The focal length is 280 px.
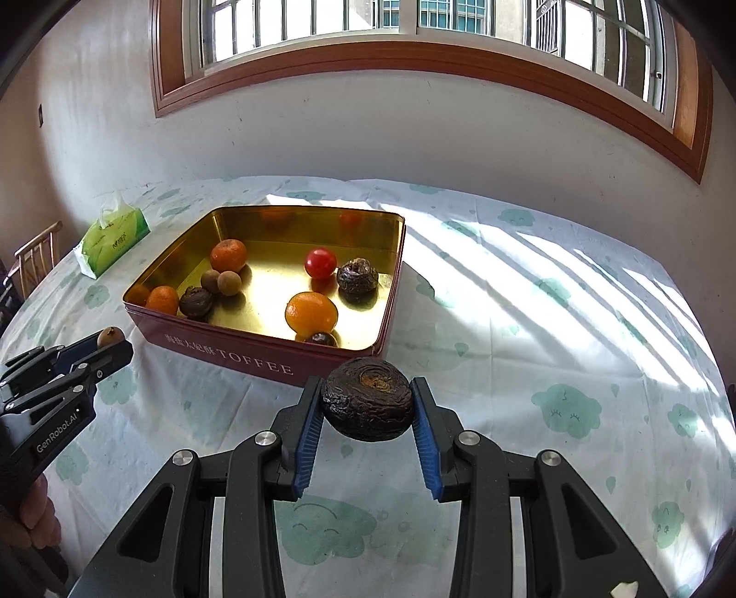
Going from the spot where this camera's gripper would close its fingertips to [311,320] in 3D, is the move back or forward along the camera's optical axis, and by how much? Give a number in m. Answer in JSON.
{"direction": "forward", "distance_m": 0.074}

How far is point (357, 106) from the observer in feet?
1.57

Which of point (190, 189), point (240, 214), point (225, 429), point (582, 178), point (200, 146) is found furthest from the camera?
point (200, 146)

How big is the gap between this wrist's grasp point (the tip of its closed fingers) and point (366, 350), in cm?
2.9

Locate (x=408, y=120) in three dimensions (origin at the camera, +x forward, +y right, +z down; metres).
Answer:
(0.477, 0.084, -0.388)

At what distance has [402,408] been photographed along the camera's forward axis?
100 millimetres

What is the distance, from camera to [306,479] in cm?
7.2

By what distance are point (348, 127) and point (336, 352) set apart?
0.56 metres

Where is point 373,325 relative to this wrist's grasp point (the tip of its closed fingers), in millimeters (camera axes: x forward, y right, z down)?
(104, 5, -25)

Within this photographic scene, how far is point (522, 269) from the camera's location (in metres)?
0.29

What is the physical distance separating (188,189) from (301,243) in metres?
0.44

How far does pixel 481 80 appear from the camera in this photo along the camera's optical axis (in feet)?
1.22

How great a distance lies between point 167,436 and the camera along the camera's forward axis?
154 mm

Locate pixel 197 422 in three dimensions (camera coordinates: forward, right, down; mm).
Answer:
(165, -122, 79)

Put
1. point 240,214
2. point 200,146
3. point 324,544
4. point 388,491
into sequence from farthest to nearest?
point 200,146 → point 240,214 → point 388,491 → point 324,544

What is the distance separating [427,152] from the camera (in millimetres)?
512

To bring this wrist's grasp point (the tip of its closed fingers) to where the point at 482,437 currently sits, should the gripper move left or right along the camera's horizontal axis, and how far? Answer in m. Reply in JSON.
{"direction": "right", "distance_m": 0.034}

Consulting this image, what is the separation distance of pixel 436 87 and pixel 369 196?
28.9 centimetres

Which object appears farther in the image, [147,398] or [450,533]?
[147,398]

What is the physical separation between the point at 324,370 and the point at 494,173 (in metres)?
0.54

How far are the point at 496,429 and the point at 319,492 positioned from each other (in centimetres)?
12.0

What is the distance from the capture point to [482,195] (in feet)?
1.76

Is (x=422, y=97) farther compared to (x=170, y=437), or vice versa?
(x=422, y=97)

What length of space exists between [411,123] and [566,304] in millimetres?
456

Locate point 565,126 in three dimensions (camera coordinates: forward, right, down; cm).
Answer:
(36.7, 39.5, -36.9)

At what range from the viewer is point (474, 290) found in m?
0.27

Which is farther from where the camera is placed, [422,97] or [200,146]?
[200,146]
